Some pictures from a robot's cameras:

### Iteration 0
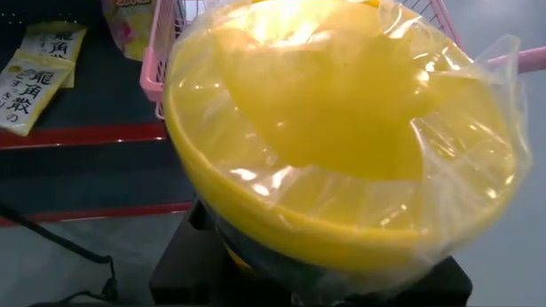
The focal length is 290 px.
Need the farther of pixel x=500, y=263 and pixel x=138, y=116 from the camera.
pixel x=500, y=263
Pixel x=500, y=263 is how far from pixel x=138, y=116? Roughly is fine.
1.32 meters

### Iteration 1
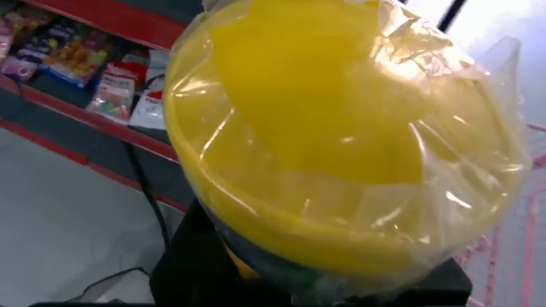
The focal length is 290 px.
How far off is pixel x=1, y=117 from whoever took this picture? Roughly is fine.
1.22 meters
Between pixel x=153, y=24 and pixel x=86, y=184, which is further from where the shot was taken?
pixel x=86, y=184
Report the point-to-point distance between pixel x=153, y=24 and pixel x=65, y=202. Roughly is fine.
1.13 meters

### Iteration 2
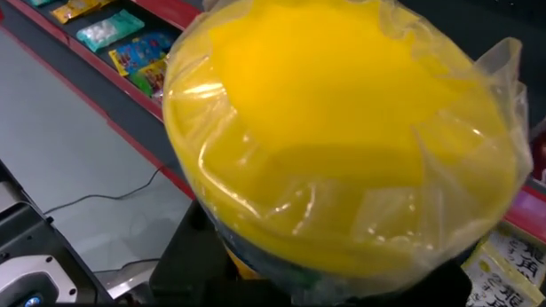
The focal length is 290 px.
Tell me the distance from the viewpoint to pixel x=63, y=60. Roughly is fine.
1.51 meters
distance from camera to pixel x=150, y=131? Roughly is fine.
1.29 meters
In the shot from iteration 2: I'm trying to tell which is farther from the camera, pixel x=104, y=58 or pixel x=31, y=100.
pixel x=31, y=100
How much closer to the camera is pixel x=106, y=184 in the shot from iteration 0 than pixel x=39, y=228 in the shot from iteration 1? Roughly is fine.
0.18 meters
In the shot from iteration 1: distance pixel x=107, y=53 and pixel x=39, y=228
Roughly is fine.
0.79 meters
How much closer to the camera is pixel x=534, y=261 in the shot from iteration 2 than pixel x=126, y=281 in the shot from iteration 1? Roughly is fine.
0.42 meters
